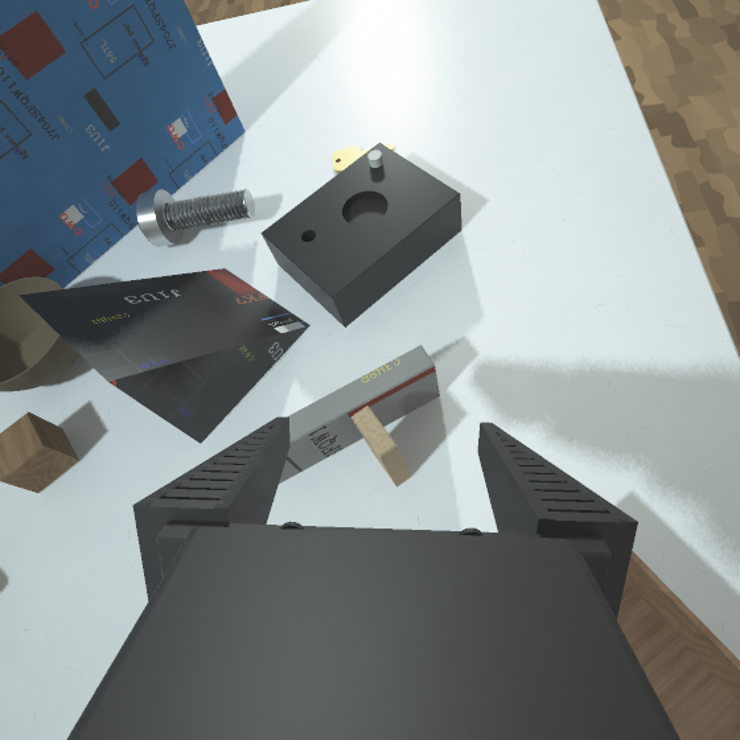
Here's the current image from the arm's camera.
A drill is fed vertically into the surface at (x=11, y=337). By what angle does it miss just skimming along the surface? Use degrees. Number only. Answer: 35
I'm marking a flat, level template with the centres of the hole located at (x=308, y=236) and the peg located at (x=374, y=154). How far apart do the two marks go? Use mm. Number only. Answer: 69
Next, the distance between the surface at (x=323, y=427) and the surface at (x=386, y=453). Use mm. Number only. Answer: 41
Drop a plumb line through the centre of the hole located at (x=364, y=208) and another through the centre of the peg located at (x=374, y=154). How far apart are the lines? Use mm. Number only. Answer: 39
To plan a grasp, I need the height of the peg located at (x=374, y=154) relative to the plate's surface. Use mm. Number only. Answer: 6
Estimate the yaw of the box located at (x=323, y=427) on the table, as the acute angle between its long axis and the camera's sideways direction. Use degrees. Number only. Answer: 26
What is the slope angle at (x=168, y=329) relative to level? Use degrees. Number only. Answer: 41
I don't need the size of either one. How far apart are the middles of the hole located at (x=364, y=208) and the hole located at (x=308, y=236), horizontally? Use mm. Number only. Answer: 39
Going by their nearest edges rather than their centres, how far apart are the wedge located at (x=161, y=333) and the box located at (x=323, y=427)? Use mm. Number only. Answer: 42
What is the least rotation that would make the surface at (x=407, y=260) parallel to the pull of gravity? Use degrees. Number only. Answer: 0
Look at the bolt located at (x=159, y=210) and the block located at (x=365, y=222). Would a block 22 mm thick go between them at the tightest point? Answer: Yes
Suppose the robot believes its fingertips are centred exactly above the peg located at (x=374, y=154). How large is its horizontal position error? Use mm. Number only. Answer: 213
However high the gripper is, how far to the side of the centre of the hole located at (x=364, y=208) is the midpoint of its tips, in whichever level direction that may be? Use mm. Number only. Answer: 176
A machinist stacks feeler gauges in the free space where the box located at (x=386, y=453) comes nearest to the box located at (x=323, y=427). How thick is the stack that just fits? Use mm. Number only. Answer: 8
